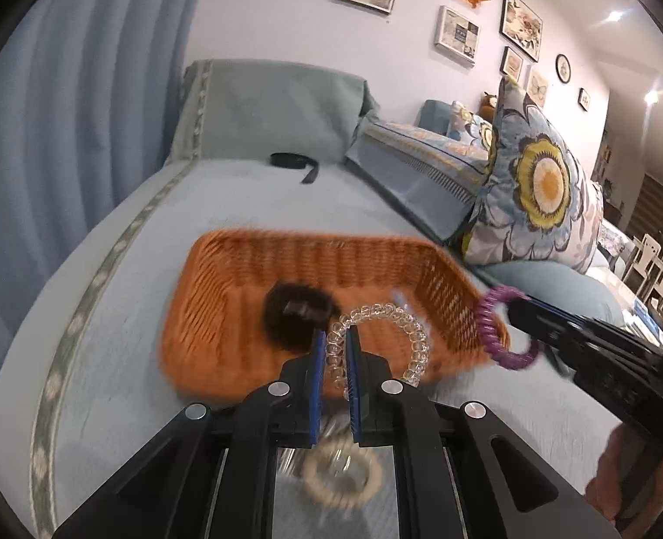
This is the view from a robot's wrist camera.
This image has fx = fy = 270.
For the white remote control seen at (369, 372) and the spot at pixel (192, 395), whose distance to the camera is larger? This photo doesn't show any white remote control.
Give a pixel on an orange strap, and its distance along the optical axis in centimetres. I can't answer that: there isn't an orange strap in the photo.
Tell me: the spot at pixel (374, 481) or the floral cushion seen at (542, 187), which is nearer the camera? The spot at pixel (374, 481)
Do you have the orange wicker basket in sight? Yes
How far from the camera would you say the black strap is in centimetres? 93.5 cm
